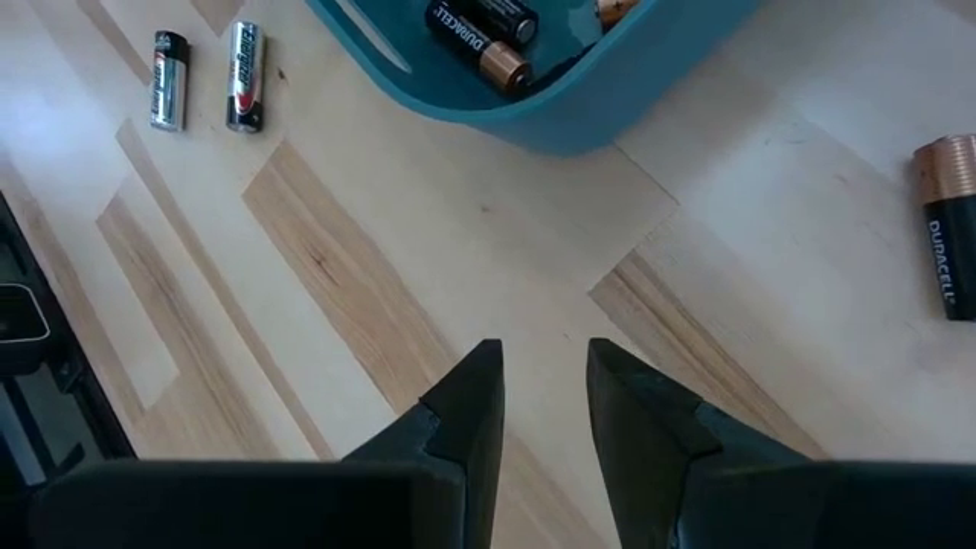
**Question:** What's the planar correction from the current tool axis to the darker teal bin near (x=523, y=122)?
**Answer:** To line the gripper up with the darker teal bin near (x=523, y=122) in its own frame, it should move 0.3 cm to the left and 4.9 cm up.

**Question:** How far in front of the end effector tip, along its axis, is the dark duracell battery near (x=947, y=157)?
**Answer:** 3.7 cm along the approach axis.

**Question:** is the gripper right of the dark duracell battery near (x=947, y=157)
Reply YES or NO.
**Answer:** NO

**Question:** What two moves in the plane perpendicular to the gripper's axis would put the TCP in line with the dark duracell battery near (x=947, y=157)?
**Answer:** Go 11.0 cm to the right and 4.0 cm up.

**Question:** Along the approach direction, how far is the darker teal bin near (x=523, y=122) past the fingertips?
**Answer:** Close to 2.4 cm.

